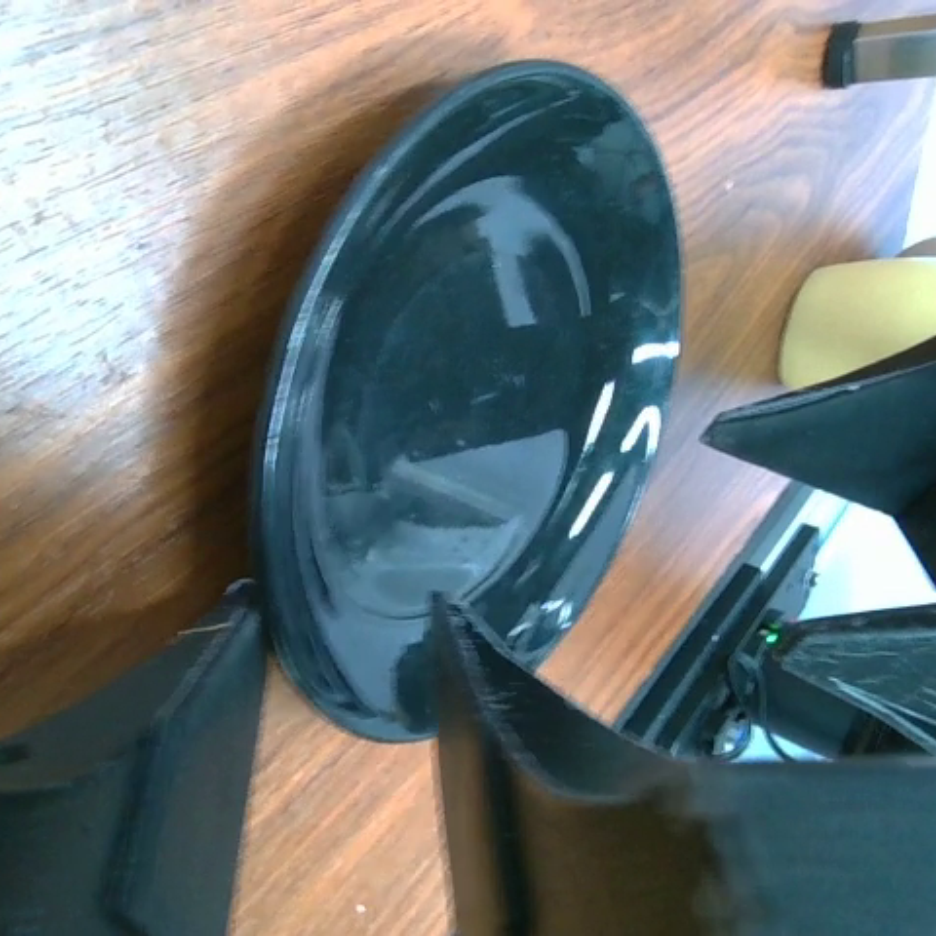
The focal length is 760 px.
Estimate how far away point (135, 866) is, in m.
0.07
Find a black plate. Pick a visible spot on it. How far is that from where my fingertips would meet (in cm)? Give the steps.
Where the fingertips would meet: at (346, 600), depth ≈ 14.8 cm
Black plate: at (465, 414), depth ≈ 17.1 cm
Forward = object depth - fingertip depth = 17.1 - 14.8 = 2.3 cm
Right of the fingertips ≈ 2.5 cm
Down from the fingertips ≈ -3.8 cm
Total distance = √(forward² + right² + down²) = √(2.3² + 2.5² + (-3.8)²) = 5.1 cm
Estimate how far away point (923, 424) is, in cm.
24.0
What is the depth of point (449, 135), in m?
0.14
